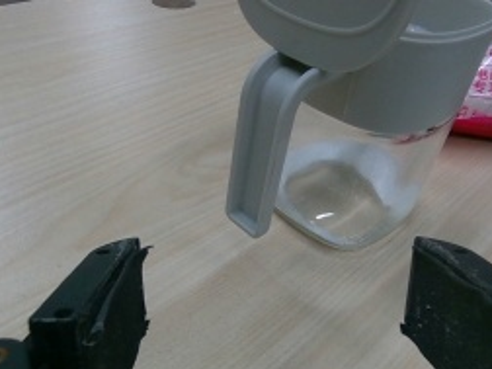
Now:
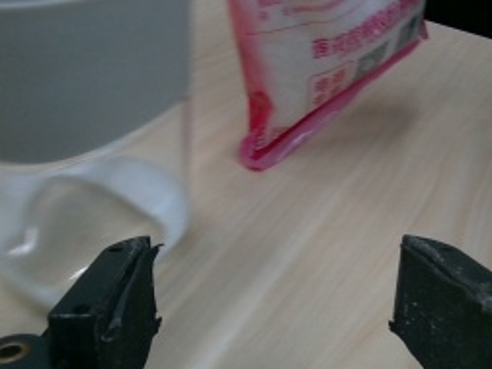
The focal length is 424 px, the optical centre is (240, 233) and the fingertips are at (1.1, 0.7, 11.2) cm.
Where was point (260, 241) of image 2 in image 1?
[466, 223]
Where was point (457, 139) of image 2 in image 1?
out of view
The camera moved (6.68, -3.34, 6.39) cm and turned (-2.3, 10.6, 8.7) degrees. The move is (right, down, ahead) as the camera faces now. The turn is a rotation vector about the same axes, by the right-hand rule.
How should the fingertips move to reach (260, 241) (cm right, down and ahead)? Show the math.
Match in image 1: (466, 223)
Lens distortion: small
With the camera's turn undone = (466, 223) rotated by (2.3, -10.6, -8.7) degrees = (369, 181)
Shift in x = 369 - 260 = 109 px
Pixels from centre = 369 - 240 = 129 px
Depth = (focal length * move right - pixels from centre * move ahead) / shift = (424 * 6.68 - 129 * 6.39) / 109 = (2832.32 - 824.31) / 109 = 2008.01 / 109 = 18.4 cm
Right of the camera = (x - centre x) * depth / focal length = (260 - 240) * 18.4 / 424 = 0.9 cm
Down from the camera = (y - centre y) * depth / focal length = (241 - 233) * 18.4 / 424 = 0.3 cm
Offset = (right, down, depth) - fingertips = (0.9, 0.3, 18.4) - (1.1, 0.7, 11.2) = (-0.2, -0.4, 7.2) cm
If I closed now, would that point be between the fingertips? no
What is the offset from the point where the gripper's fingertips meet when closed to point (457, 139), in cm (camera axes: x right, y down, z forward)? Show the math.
Match in image 1: out of view, so can't triangulate
Depth by eye ≈ 26.0 cm
Right of the camera ≈ 13.5 cm
Down from the camera ≈ -5.8 cm
Offset = (right, down, depth) - fingertips = (13.5, -5.8, 26.0) - (1.1, 0.7, 11.2) = (12.4, -6.5, 14.8) cm
If I closed now, would that point be between the fingertips? no
